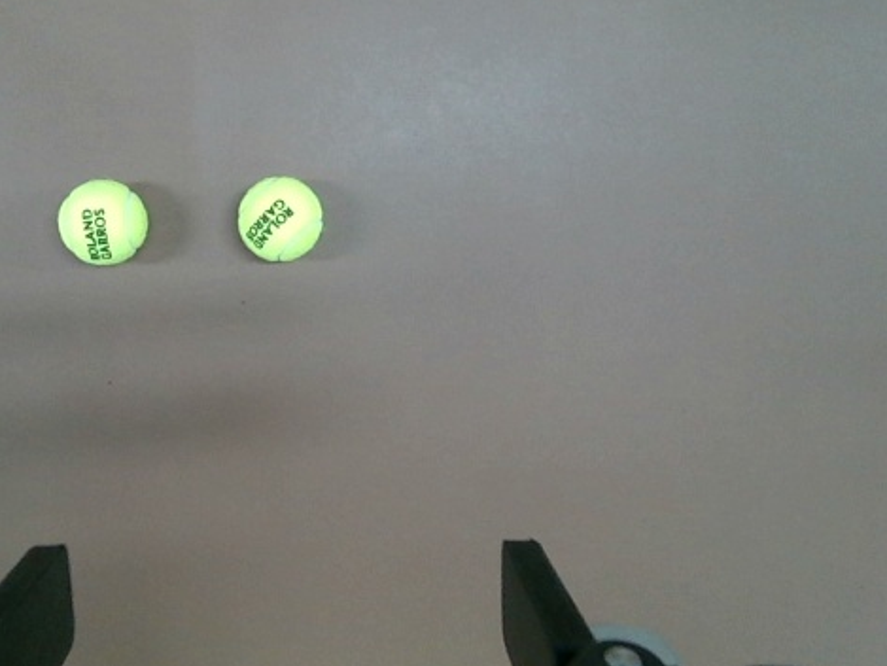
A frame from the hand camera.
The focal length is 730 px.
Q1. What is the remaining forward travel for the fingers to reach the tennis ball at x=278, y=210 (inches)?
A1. 16.2

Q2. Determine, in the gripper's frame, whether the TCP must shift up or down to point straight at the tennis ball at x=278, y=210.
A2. up

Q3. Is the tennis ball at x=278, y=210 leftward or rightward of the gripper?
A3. left

